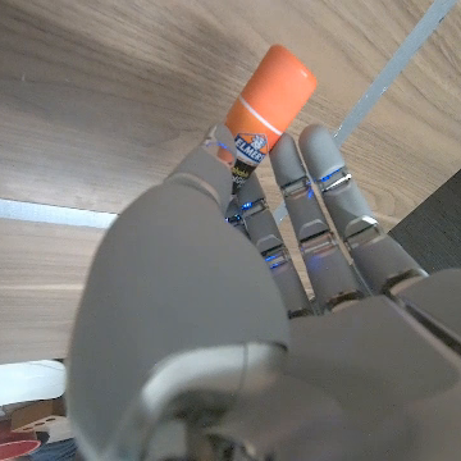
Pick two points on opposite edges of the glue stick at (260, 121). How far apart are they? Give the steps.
Real size ≈ 2.5 cm
Edges: (235, 103), (279, 135)
Size in pixels = √((279 - 235)² + (135 - 103)²) = 54 px
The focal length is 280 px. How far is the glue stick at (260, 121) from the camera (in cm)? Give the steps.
Distance from the camera = focal length · real size / size in pixels = 280 · 2.5 / 54 = 13.0 cm
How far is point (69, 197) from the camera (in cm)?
22.1
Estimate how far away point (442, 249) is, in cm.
132.7
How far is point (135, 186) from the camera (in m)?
0.23
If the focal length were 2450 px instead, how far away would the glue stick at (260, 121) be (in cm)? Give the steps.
Distance from the camera = focal length · real size / size in pixels = 2450 · 2.5 / 54 = 113.4 cm
